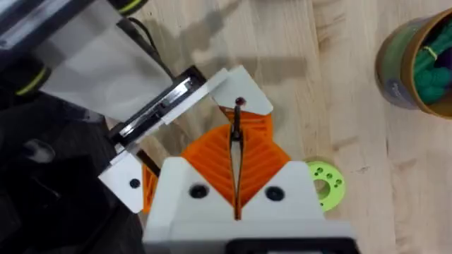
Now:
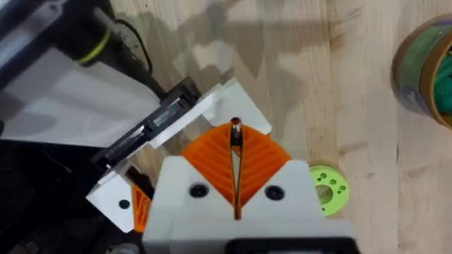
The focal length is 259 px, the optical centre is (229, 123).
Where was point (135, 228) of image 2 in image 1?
[144, 208]
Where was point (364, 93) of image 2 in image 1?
[352, 90]
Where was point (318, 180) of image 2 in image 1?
[315, 174]
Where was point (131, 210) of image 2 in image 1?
[141, 190]
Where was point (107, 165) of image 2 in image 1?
[122, 144]
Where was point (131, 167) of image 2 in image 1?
[141, 152]
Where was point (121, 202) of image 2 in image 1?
[131, 181]
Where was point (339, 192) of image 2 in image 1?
[336, 186]
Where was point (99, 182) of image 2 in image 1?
[111, 162]
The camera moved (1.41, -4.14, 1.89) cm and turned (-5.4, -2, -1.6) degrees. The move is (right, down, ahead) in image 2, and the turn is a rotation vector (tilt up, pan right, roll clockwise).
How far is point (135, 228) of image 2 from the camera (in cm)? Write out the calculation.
Same point in image 1: (144, 208)
Lens distortion: small
With the camera's turn undone = (144, 208) rotated by (5.4, 2, 1.6) degrees = (154, 179)
Parallax in y = 179 - 228 = -49 px
Pixels from centre = 179 - 123 = 56 px
Depth = (focal length × move down - pixels from centre × move ahead) / parallax = (259 × (-4.14) - 56 × 1.89) / (-49) = (-1072.26 - 105.84) / (-49) = -1178.1 / (-49) = 24.0 cm
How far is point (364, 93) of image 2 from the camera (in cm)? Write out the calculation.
Same point in image 1: (352, 90)
Lens distortion: small
With the camera's turn undone = (352, 90) rotated by (5.4, 2, 1.6) degrees = (367, 68)
Parallax in y = 68 - 93 = -25 px
Pixels from centre = 68 - 123 = -55 px
Depth = (focal length × move down - pixels from centre × move ahead) / parallax = (259 × (-4.14) - (-55) × 1.89) / (-25) = (-1072.26 - (-103.95)) / (-25) = -968.31 / (-25) = 38.7 cm
